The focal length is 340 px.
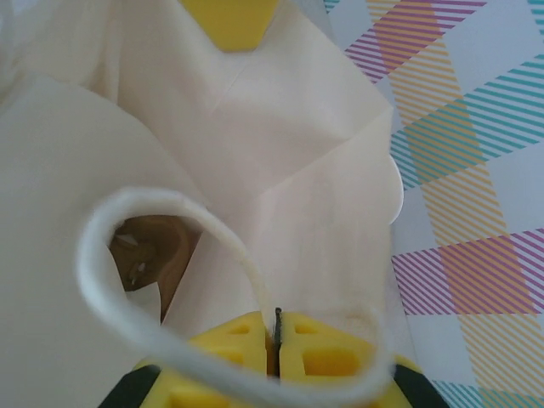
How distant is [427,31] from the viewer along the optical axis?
0.443 m

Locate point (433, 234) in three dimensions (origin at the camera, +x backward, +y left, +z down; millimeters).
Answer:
(-450, -224, 39)

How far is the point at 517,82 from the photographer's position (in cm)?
36.2

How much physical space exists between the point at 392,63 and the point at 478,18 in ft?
0.395

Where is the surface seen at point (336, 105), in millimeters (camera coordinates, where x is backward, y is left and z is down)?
(-132, -27, -39)

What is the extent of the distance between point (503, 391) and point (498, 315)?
0.088m

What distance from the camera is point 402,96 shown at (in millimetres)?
479

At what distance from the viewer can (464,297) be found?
16.45 inches

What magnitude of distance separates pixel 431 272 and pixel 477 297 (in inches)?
2.46

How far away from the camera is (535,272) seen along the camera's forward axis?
35.5 cm

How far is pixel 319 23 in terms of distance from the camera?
0.575 metres

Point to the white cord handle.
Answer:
[145, 198]

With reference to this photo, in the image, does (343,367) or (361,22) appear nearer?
(343,367)

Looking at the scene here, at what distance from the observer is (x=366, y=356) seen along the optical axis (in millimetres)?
66

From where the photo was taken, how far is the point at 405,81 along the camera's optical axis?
47.4cm

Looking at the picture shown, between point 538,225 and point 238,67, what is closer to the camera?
point 238,67

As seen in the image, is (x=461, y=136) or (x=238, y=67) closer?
(x=238, y=67)

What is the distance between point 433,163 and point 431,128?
0.047 metres
